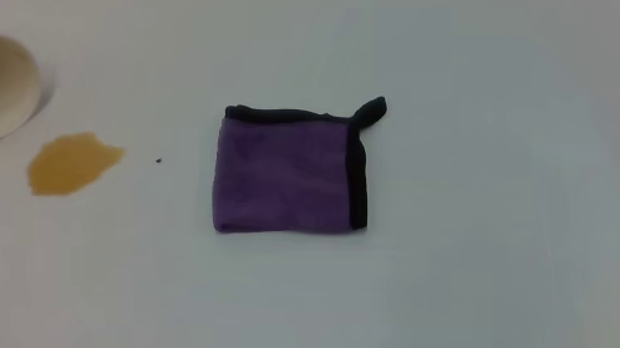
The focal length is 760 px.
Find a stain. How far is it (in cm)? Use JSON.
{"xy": [70, 163], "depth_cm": 58.9}
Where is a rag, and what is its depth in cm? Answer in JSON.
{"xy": [290, 173], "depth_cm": 57.0}
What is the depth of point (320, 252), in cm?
54.5
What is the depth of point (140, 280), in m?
0.53
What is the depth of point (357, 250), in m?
0.55
